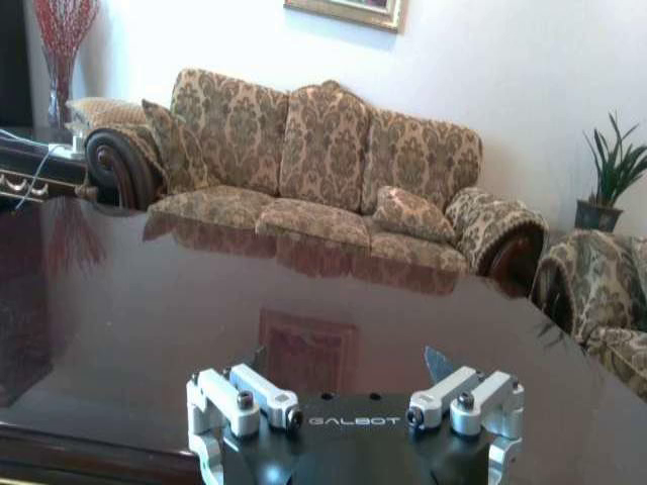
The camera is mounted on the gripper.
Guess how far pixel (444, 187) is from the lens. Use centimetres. 213.0 centimetres
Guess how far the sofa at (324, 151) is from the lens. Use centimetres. 212.9 centimetres
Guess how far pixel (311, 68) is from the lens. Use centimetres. 235.2 centimetres
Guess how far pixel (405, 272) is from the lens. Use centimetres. 116.7 centimetres
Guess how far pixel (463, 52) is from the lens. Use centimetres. 231.2 centimetres
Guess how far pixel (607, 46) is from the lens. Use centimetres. 227.2 centimetres
